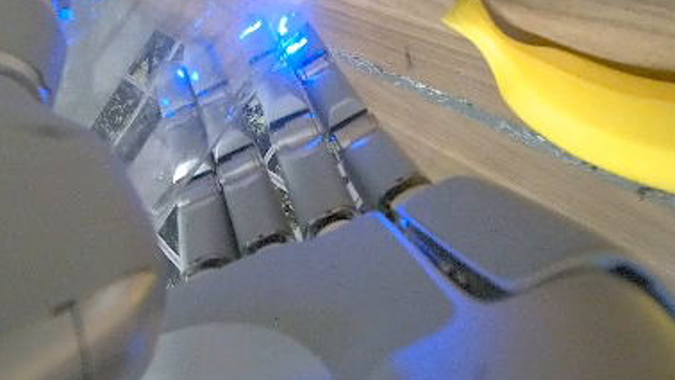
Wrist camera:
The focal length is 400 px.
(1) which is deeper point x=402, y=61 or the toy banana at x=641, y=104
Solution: Point x=402, y=61
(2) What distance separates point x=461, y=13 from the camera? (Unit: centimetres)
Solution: Approximately 18.3 cm
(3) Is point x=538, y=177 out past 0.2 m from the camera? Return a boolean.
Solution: True
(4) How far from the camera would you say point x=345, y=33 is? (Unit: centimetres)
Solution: Approximately 29.5 cm
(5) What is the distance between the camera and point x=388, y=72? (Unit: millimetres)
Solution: Approximately 309 mm
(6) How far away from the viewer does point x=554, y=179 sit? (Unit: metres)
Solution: Approximately 0.301 m
